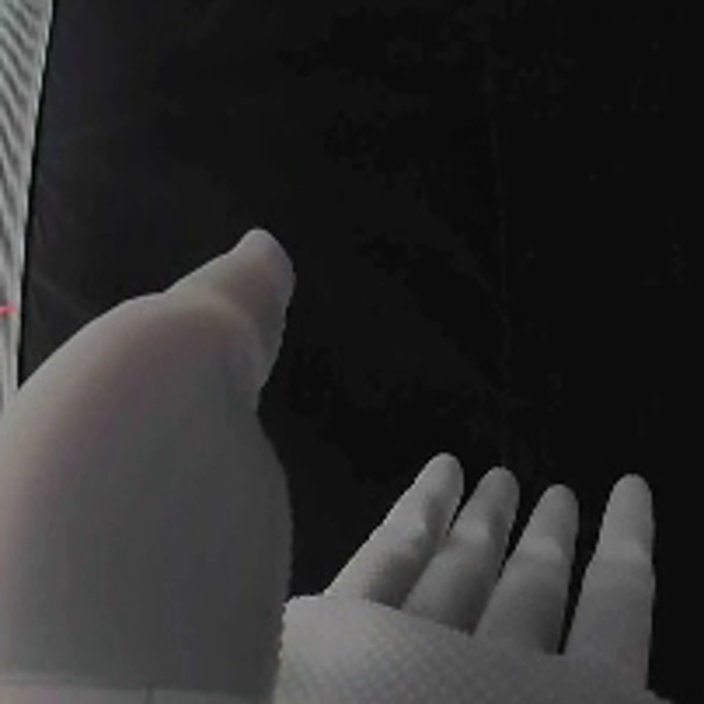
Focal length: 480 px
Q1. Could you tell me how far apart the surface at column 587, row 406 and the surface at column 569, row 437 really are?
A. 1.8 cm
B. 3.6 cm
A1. B.

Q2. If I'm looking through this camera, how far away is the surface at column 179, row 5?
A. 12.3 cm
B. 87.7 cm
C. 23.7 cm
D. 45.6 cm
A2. B.

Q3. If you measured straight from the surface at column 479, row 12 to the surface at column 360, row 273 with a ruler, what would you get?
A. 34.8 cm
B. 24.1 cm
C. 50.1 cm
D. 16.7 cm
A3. A.

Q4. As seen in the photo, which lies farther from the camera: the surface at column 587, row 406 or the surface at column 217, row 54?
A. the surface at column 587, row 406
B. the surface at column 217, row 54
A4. B.

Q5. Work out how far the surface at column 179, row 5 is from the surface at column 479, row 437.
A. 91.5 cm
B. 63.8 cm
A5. A.

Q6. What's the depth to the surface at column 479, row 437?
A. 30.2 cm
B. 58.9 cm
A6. B.

